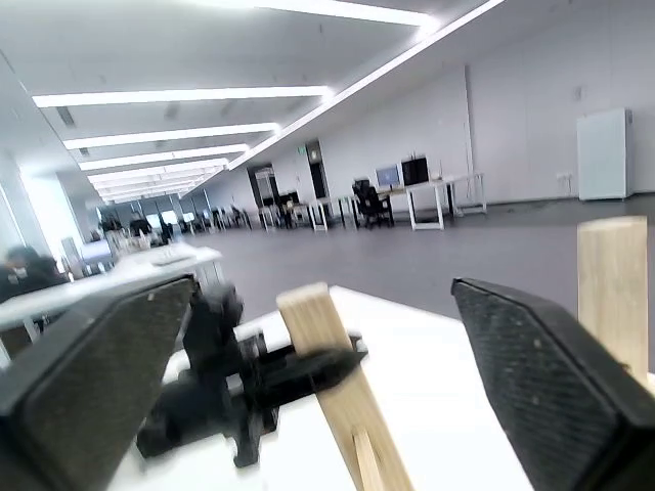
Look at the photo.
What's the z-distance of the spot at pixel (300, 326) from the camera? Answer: Around 22.1 cm
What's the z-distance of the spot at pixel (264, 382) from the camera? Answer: Around 21.4 cm
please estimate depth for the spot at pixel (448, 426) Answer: Around 39.7 cm
